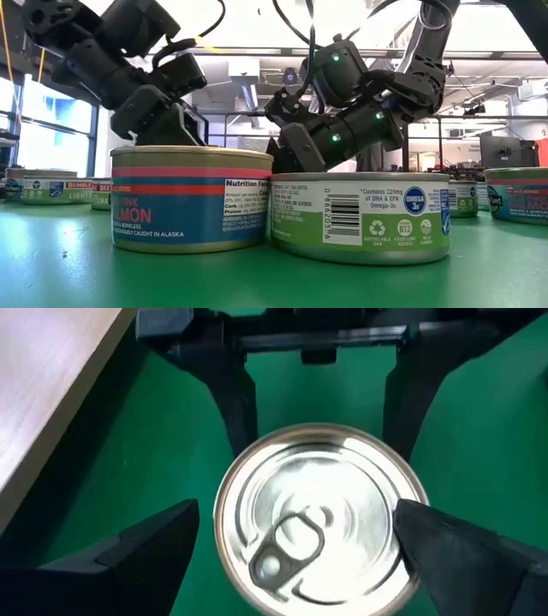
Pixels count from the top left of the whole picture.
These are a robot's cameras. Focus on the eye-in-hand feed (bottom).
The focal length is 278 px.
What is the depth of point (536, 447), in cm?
15.5
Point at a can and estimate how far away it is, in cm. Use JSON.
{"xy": [319, 523], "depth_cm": 11.1}
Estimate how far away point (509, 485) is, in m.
0.15
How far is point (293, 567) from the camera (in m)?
0.11
